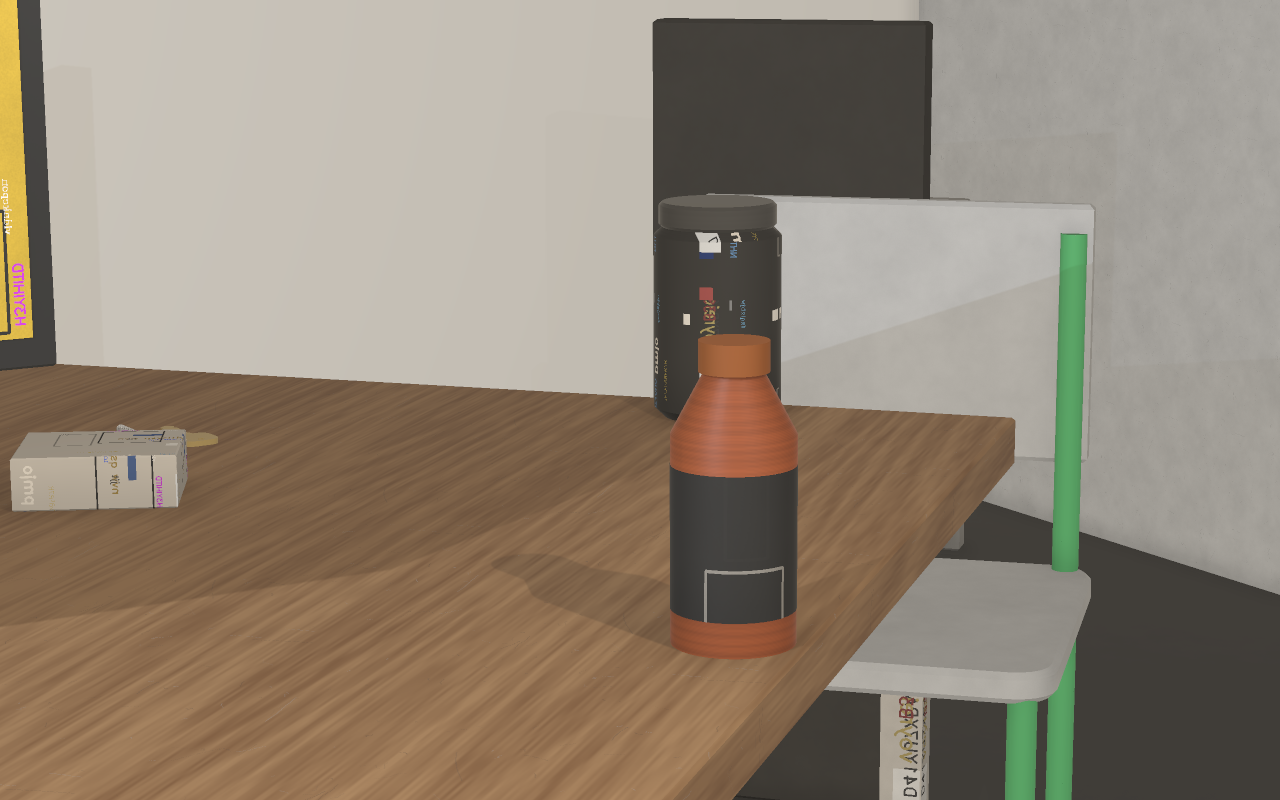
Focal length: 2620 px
viewer distance to the box at (99,470) (m)	1.34
the key at (196,438) camera depth (m)	1.51
camera depth of the jar at (712,285) (m)	1.53
